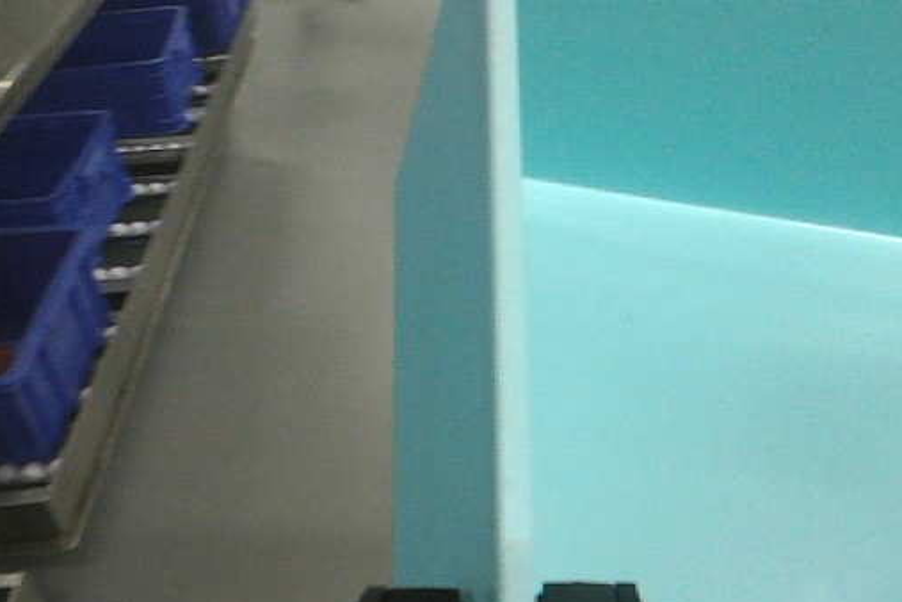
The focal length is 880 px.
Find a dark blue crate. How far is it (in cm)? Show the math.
Pixel: (16, 289)
Edge pixels: (22, 232), (22, 462)
Size in pixels = 462 - 232 = 230 px
True size: about 35.8 cm
Depth = focal length * true size / size in pixels = 880 * 35.8 / 230 = 137.0 cm
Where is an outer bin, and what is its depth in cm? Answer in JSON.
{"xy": [52, 150], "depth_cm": 153.8}
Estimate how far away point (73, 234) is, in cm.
135.3
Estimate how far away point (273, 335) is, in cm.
172.8
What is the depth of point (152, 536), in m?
1.423
